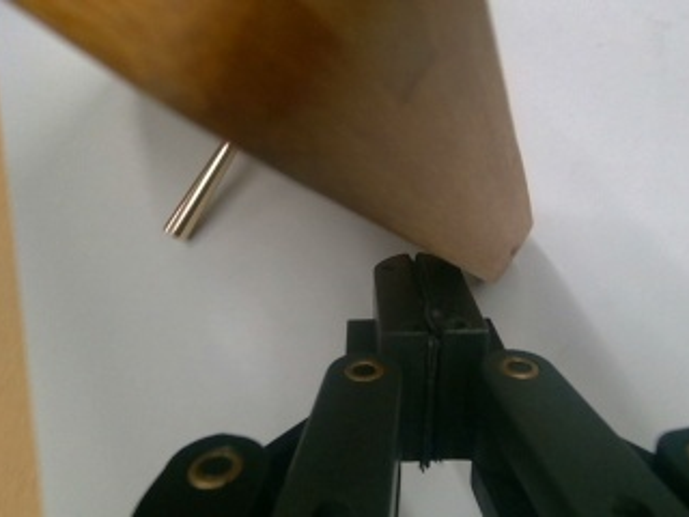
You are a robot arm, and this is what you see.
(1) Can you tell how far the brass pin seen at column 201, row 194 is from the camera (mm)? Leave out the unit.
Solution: 158
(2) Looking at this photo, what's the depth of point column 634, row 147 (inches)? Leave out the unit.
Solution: 5.7
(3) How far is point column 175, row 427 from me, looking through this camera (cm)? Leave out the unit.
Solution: 12.5
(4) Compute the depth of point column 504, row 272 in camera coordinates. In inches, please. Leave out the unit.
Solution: 5.1
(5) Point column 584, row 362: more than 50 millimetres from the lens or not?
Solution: yep
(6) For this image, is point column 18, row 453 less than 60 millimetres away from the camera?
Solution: nope
